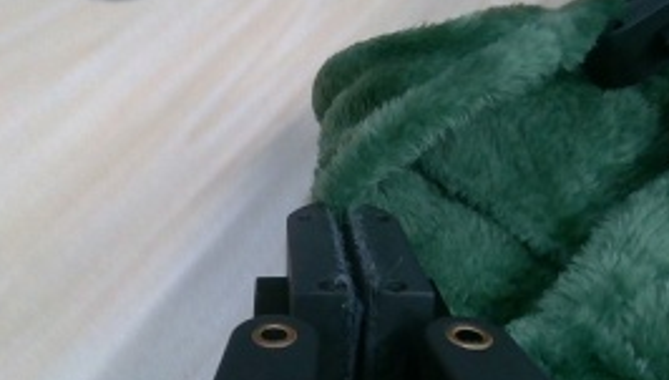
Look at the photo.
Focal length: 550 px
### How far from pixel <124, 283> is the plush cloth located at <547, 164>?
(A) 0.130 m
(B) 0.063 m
(A)

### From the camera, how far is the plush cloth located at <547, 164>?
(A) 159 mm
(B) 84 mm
(A)

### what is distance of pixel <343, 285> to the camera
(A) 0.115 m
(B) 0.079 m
(B)

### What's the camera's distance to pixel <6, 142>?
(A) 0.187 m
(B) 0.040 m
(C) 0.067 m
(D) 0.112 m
(A)

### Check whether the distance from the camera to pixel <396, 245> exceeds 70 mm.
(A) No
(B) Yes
(B)

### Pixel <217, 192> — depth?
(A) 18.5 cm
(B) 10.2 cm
(A)

